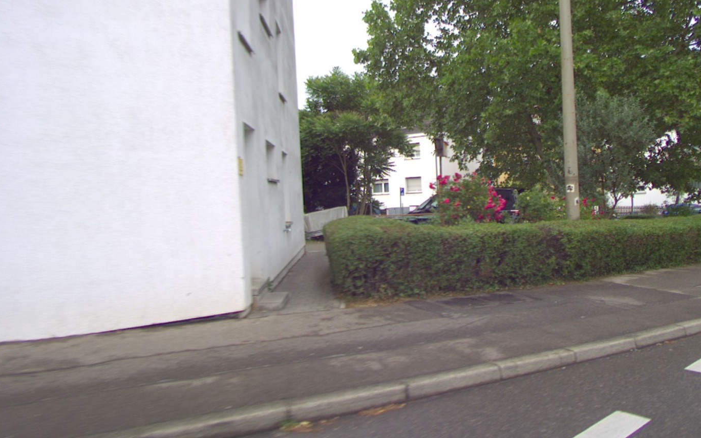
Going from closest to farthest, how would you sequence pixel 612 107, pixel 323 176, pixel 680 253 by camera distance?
pixel 680 253, pixel 612 107, pixel 323 176

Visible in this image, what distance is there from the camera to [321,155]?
2865 cm

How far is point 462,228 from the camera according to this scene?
7.85 m

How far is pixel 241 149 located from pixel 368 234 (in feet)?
7.54

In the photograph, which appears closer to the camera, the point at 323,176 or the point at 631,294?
the point at 631,294

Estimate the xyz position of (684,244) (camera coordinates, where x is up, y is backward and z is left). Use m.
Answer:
(-0.54, -10.99, -7.44)

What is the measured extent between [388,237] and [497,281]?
2314 millimetres

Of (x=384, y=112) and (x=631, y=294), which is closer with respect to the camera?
(x=631, y=294)

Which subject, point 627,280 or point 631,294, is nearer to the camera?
point 631,294

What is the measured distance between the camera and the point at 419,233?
7408mm

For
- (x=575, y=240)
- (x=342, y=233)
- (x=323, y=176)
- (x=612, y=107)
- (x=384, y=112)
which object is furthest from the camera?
(x=323, y=176)

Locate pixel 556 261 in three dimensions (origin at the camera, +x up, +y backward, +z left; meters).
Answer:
(-0.72, -8.76, -3.61)

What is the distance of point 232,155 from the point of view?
643 cm

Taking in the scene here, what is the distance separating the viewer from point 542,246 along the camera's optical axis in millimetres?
8541

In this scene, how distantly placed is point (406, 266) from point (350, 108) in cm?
2223

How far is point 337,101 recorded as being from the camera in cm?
2898

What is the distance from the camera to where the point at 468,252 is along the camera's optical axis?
781 cm

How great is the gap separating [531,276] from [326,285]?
11.8ft

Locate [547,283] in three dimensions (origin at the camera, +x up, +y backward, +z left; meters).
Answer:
(-1.08, -8.71, -3.42)

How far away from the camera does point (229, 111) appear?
6.39 metres

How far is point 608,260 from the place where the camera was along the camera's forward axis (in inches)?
383

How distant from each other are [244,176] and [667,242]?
9054 millimetres

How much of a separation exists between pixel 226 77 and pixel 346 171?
21993mm
